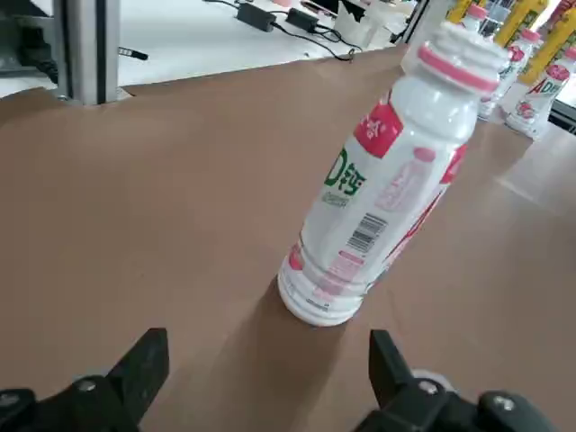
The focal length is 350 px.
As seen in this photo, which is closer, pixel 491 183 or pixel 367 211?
pixel 367 211

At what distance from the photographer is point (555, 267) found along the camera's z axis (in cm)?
43.6

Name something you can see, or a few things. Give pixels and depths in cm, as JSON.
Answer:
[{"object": "slim white plastic drink bottle", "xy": [378, 193], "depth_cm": 18.2}]

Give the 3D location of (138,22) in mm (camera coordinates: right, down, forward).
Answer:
(-258, -339, 590)

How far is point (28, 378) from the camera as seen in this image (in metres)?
0.174

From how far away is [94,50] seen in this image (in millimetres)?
318

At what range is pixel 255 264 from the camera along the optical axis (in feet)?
0.913

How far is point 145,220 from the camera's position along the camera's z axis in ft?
0.896

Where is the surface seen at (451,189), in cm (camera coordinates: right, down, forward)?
(23.4, -4.6, 50.4)

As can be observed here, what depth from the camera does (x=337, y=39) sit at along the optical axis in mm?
1008

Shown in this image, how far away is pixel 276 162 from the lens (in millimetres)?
401

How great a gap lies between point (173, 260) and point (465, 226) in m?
0.357

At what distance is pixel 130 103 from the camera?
38.7cm

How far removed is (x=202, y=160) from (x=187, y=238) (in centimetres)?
11.1

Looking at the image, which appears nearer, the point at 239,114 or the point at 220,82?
the point at 239,114

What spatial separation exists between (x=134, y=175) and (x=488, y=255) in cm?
39.0

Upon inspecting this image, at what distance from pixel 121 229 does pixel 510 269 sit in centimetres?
40.8

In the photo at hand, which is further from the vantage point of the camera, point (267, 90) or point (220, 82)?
point (267, 90)
